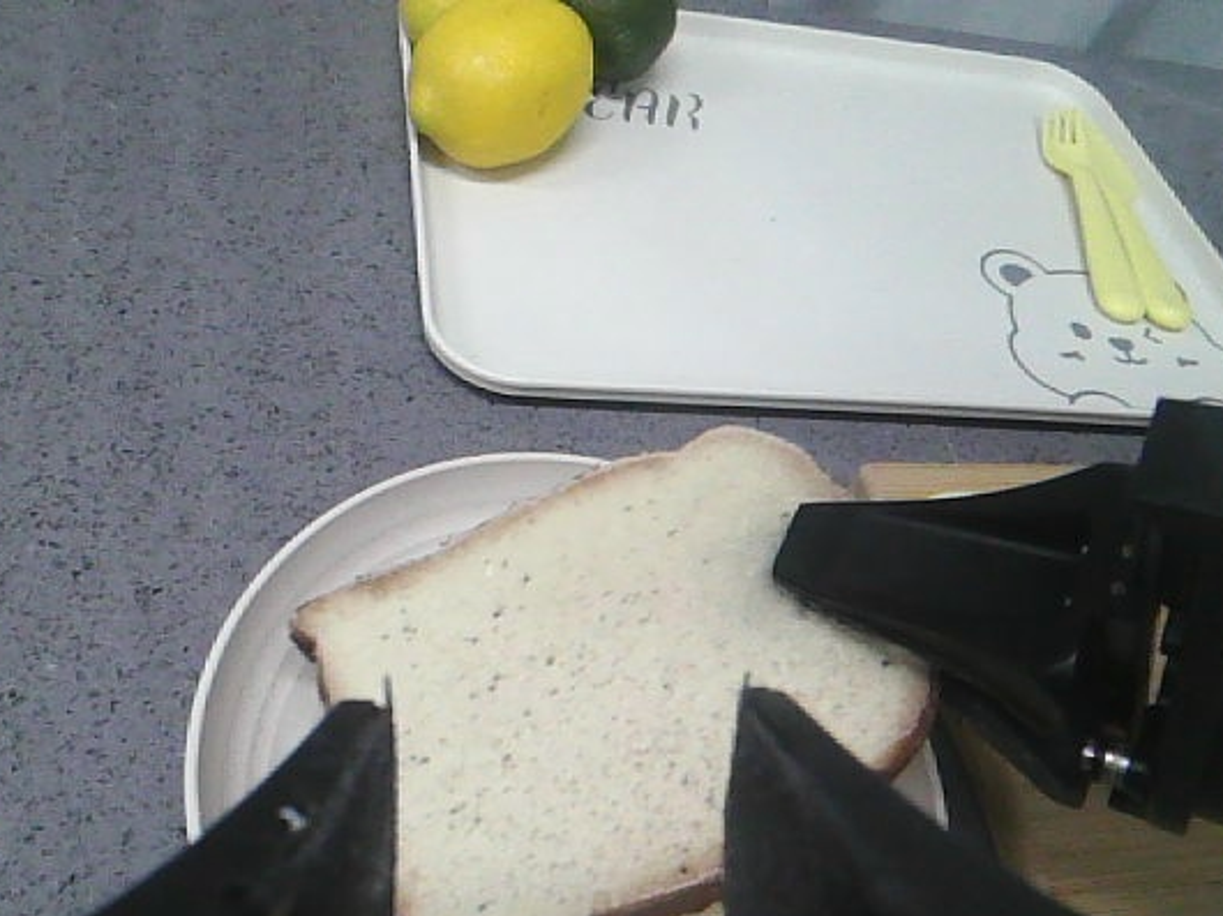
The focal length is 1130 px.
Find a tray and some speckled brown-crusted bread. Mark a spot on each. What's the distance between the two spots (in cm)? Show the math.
Tray: pixel (811, 218), depth ≈ 51.1 cm
Speckled brown-crusted bread: pixel (568, 656), depth ≈ 28.1 cm
Offset in the image plane ≈ 20.0 cm
Depth offset = 51.1 − 28.1 = 23.0 cm
Distance = √(offset in the image plane² + depth offset²) = √(20.0² + 23.0²) = 30.5 cm
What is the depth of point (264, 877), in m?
0.081
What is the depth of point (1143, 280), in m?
0.523
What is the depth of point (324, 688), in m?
0.278
